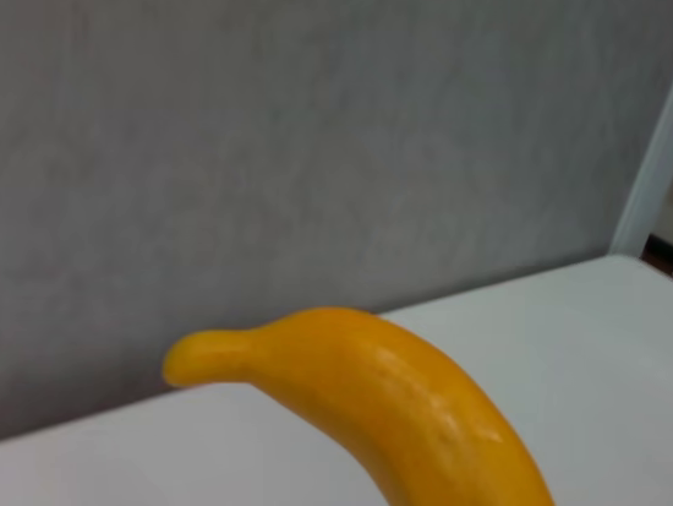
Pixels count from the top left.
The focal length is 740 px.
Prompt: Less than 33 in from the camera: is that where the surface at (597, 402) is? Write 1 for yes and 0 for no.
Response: 1

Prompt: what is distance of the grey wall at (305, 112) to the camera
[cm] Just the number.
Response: 48.6

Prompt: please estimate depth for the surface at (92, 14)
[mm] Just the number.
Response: 386

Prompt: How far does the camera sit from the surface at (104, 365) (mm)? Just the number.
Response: 508

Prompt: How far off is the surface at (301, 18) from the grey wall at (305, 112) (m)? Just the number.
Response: 0.061

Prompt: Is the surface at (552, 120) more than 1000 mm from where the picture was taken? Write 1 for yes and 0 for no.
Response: 0

